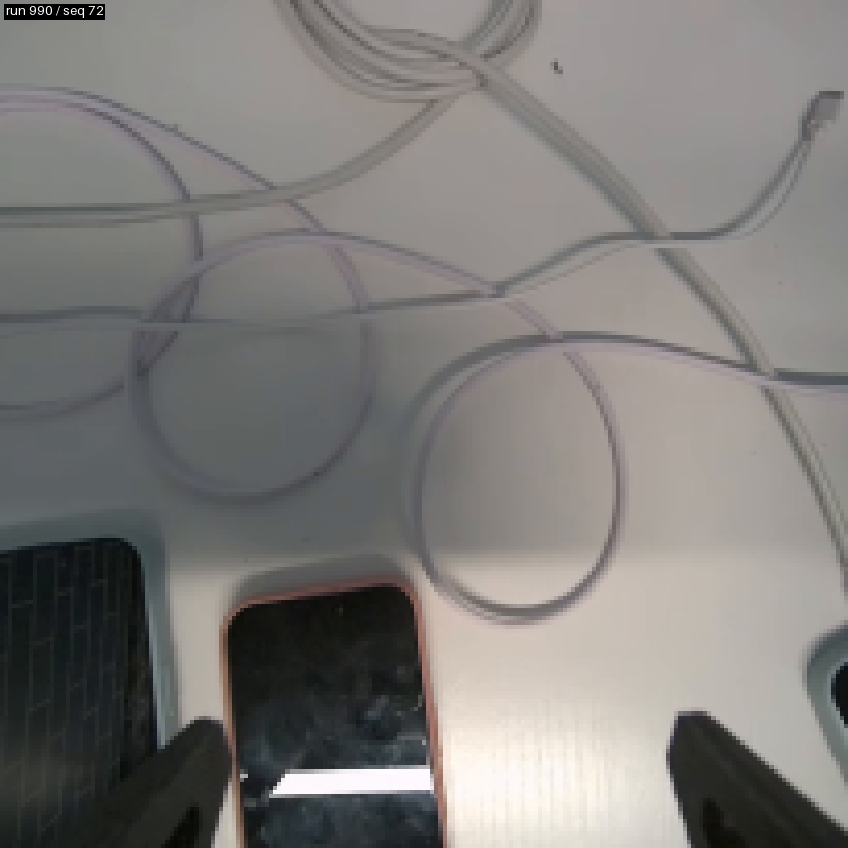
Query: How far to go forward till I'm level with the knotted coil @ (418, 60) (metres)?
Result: Around 0.188 m forward.
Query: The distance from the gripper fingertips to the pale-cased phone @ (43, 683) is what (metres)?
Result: Roughly 0.162 m.
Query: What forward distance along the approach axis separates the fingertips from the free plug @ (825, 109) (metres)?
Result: Looks like 0.199 m.
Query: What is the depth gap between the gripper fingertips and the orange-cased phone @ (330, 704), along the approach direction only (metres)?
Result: Still 0.051 m.
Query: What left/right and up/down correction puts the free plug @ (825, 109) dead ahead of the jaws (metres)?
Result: Adjust 0.173 m to the right and 0.118 m up.
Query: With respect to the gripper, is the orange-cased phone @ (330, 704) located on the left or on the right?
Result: Left, no doubt.
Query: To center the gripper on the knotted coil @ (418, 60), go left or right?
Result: Hmm, left.
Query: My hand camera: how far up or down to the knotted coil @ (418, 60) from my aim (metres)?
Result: It's 0.133 m up.
